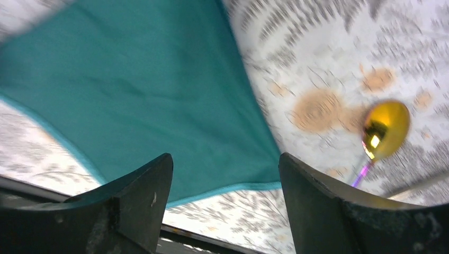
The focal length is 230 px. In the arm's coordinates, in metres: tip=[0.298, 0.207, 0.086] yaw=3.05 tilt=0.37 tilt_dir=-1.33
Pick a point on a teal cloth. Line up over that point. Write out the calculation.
Teal cloth: pixel (124, 74)
Where the gripper would land: (237, 105)
Gap right in the image ~ -0.107 m
Gap up in the image ~ 0.028 m
Image right, in the arm's axes = (cos(yaw), sin(yaw)) = (cos(3.05), sin(3.05)) = (-0.996, 0.091)
Image up, in the arm's axes = (-sin(yaw), cos(yaw)) = (-0.091, -0.996)
Move = gap right * image right + gap up * image up = -0.107 * (-0.996, 0.091) + 0.028 * (-0.091, -0.996) = (0.104, -0.038) m
Goal = tip + move = (0.298, 0.207) + (0.104, -0.038) = (0.402, 0.169) m
Distance to move = sqrt(0.104**2 + (-0.038)**2) = 0.111 m
Lined up before moving (within 0.02 m)? 0.111 >= 0.02, so no
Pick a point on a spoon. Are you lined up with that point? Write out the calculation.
Spoon: pixel (387, 121)
Where the gripper would land: (237, 105)
Gap right in the image ~ 0.135 m
Gap up in the image ~ -0.006 m
Image right, in the arm's axes = (cos(yaw), sin(yaw)) = (cos(3.05), sin(3.05)) = (-0.996, 0.091)
Image up, in the arm's axes = (-sin(yaw), cos(yaw)) = (-0.091, -0.996)
Move = gap right * image right + gap up * image up = 0.135 * (-0.996, 0.091) + (-0.006) * (-0.091, -0.996) = (-0.134, 0.018) m
Goal = tip + move = (0.298, 0.207) + (-0.134, 0.018) = (0.164, 0.225) m
Distance to move = sqrt((-0.134)**2 + 0.018**2) = 0.135 m
Lined up (within 0.02 m)? 0.135 >= 0.02, so no
